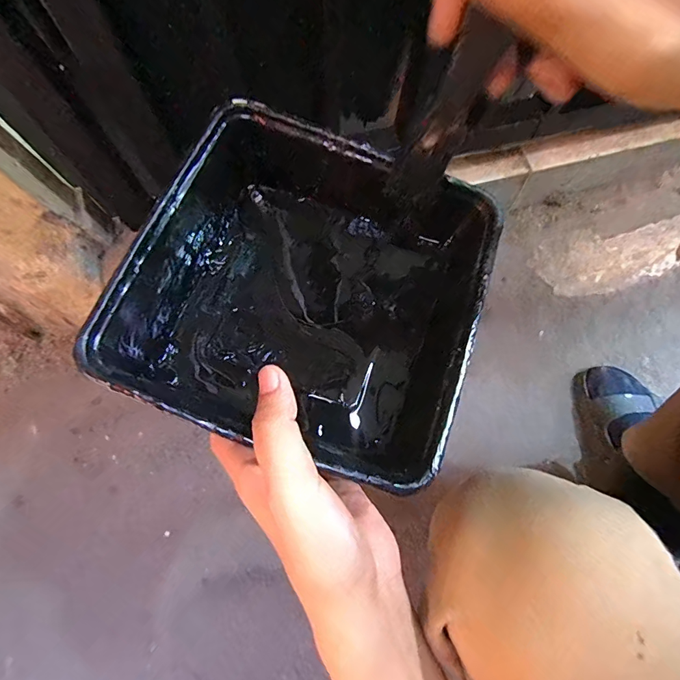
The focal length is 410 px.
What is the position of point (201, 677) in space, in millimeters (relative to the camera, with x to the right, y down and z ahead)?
(-186, 454, 552)

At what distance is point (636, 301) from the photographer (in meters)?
0.69

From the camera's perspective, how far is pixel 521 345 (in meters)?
0.67

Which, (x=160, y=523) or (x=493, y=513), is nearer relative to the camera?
(x=493, y=513)

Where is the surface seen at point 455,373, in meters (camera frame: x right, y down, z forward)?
(0.064, 0.019, 0.229)

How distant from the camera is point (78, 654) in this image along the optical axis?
0.54 m

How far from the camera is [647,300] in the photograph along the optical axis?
0.70 meters

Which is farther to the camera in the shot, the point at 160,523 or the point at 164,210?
the point at 160,523

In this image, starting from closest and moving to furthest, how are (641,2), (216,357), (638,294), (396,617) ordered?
(641,2) → (396,617) → (216,357) → (638,294)

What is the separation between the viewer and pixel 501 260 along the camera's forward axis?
0.71 m

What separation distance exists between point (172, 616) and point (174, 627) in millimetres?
14

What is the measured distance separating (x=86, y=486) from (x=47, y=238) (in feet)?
1.24

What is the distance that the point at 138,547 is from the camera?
0.59m

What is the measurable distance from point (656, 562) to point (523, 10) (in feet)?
0.85

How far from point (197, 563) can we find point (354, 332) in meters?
0.49

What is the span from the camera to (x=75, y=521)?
61.8 cm

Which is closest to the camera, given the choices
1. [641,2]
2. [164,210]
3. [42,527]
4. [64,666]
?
[641,2]

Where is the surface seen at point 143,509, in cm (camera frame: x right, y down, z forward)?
(-29.0, 25.0, 60.7)

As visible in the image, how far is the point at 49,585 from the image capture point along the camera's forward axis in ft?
1.94

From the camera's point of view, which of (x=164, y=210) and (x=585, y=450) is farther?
(x=585, y=450)

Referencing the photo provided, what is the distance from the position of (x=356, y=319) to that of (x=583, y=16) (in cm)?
21.0

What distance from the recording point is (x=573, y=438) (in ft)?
2.06

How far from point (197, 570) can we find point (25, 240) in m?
0.48
